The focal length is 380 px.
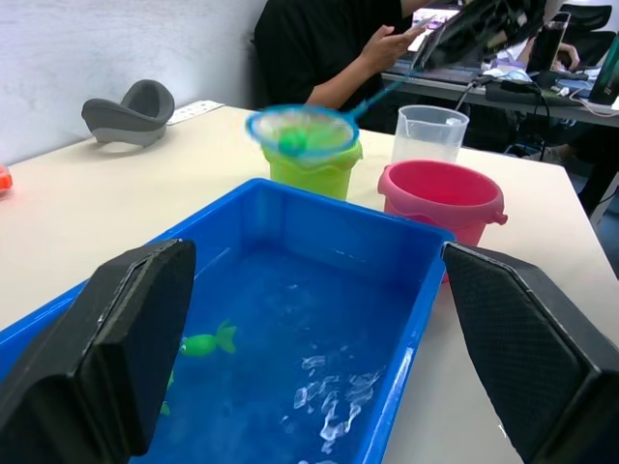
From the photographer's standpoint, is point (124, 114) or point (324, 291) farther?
point (124, 114)

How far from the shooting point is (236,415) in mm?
238

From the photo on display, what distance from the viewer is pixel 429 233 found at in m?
0.308

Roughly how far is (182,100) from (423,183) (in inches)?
27.41

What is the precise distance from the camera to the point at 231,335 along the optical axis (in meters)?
0.292

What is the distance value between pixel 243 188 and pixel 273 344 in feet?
0.508

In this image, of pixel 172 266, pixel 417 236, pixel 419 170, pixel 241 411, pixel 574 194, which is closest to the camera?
pixel 172 266

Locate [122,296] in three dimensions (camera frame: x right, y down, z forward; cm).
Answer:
(-3.1, 1.1, 6.5)

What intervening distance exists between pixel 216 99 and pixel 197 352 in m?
0.882

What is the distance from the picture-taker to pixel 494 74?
1276 mm

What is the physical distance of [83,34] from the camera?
0.671m

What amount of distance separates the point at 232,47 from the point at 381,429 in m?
1.094

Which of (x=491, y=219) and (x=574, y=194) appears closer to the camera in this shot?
(x=491, y=219)

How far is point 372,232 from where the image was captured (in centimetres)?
33.1

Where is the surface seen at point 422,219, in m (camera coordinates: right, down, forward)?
(0.103, -0.008, 0.332)

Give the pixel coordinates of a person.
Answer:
(329, 47)

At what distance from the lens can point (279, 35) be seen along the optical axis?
3.386ft

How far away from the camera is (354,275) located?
35.0 cm
